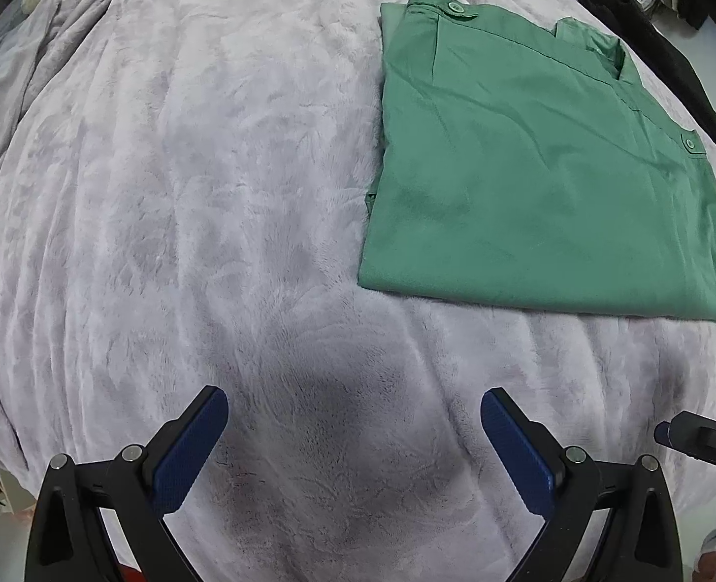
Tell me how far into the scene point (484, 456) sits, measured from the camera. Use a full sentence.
The estimated depth of point (484, 456) from the camera is 178 mm.
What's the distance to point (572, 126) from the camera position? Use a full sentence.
The camera is separated from point (572, 126) by 215 mm.
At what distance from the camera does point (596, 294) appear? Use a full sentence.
From the lens, point (596, 294) is about 184 mm away.
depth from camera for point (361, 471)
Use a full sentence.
The distance from the camera to point (361, 471) is 171 mm.
